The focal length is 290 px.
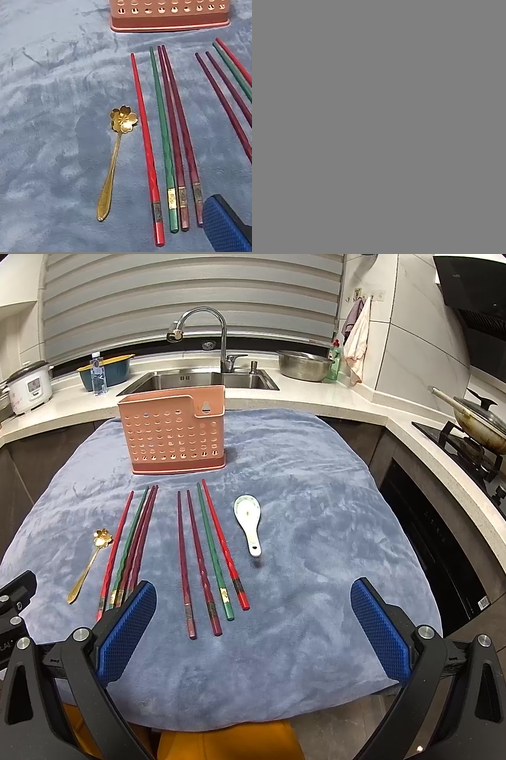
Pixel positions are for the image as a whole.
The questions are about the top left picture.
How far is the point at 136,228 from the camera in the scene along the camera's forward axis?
23.7 centimetres

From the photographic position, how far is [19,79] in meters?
0.351

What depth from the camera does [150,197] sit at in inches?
9.94

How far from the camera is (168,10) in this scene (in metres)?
0.380

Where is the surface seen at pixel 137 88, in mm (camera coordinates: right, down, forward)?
(14, -43, 328)

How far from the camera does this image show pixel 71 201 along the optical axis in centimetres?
25.3

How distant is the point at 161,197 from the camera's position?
254 mm

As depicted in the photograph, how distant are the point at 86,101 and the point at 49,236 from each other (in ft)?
0.515

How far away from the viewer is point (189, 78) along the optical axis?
34.1 cm

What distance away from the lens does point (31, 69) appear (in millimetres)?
362

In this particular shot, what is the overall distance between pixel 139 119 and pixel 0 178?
0.156 metres

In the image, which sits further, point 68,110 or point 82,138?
point 68,110

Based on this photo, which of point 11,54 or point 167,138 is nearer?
point 167,138

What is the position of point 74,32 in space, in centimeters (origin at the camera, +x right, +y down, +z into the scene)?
(-7.5, -14.0, 41.0)

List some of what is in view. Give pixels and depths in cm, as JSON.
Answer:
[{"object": "gold spoon", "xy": [116, 157], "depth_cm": 27.9}]

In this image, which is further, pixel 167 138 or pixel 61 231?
pixel 167 138

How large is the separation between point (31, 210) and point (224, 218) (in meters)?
0.198

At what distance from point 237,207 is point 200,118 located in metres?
0.105
